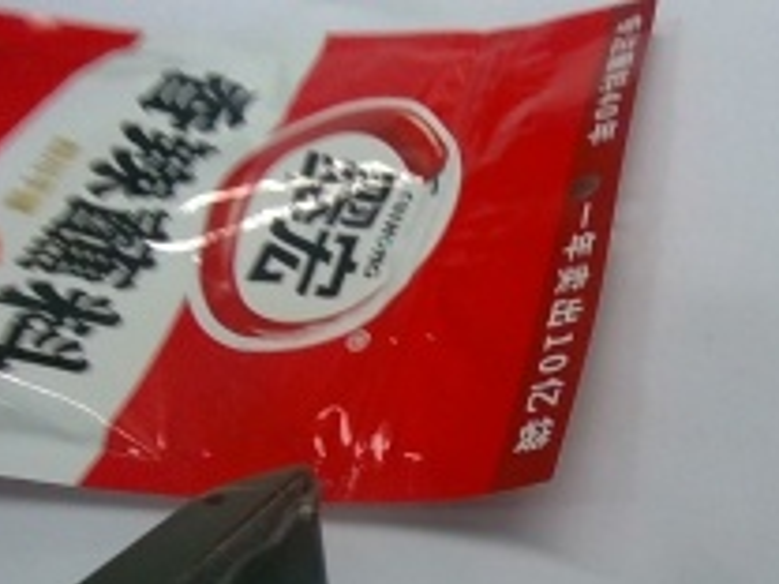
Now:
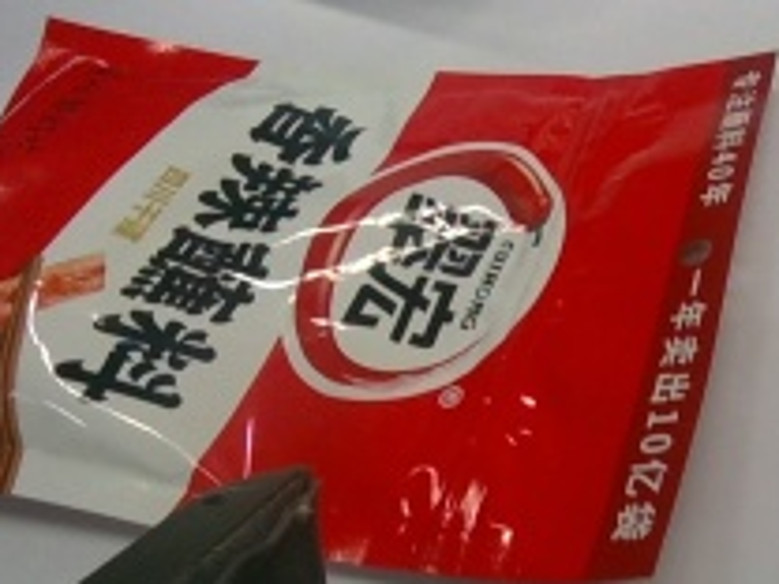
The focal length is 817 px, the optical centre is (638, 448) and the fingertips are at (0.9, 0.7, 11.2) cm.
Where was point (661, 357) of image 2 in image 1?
[555, 286]
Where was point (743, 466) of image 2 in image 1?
[638, 380]
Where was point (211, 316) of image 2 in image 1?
[113, 282]
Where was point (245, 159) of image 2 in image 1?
[135, 127]
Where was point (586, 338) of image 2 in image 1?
[484, 276]
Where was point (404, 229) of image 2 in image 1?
[303, 187]
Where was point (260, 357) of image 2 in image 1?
[167, 318]
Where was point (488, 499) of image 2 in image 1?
[397, 430]
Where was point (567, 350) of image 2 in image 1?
[467, 287]
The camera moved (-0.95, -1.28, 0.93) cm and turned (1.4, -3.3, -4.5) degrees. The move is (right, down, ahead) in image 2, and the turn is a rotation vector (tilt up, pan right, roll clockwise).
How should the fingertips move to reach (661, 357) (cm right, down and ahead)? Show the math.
Same point in image 1: (555, 286)
Lens distortion: small
Without the rotation = (555, 286) rotated by (-1.4, 3.3, 4.5) degrees = (615, 303)
Disparity in y = 303 - 357 = -54 px
Pixels from centre = 303 - 448 = -145 px
Depth = (focal length × move down - pixels from centre × move ahead) / disparity = (817 × (-1.28) - (-145) × 0.93) / (-54) = (-1045.76 - (-134.85)) / (-54) = -910.91 / (-54) = 16.9 cm
Right of the camera = (x - centre x) × depth / focal length = (661 - 638) × 16.9 / 817 = 0.5 cm
Down from the camera = (y - centre y) × depth / focal length = (357 - 448) × 16.9 / 817 = -1.9 cm
Offset = (right, down, depth) - fingertips = (0.5, -1.9, 16.9) - (0.9, 0.7, 11.2) = (-0.4, -2.6, 5.7) cm
Between the fingers? no
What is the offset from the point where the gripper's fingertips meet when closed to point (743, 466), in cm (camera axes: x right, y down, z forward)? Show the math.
Same point in image 1: (638, 380)
Lens distortion: small
Without the rotation = (638, 380) rotated by (-1.4, 3.3, 4.5) degrees = (690, 402)
Disparity in y = 402 - 466 = -64 px
Pixels from centre = 402 - 448 = -46 px
Depth = (focal length × move down - pixels from centre × move ahead) / disparity = (817 × (-1.28) - (-46) × 0.93) / (-64) = (-1045.76 - (-42.78)) / (-64) = -1002.98 / (-64) = 15.7 cm
Right of the camera = (x - centre x) × depth / focal length = (743 - 638) × 15.7 / 817 = 2.0 cm
Down from the camera = (y - centre y) × depth / focal length = (466 - 448) × 15.7 / 817 = 0.3 cm
Offset = (right, down, depth) - fingertips = (2.0, 0.3, 15.7) - (0.9, 0.7, 11.2) = (1.1, -0.4, 4.5) cm
Between the fingers? no
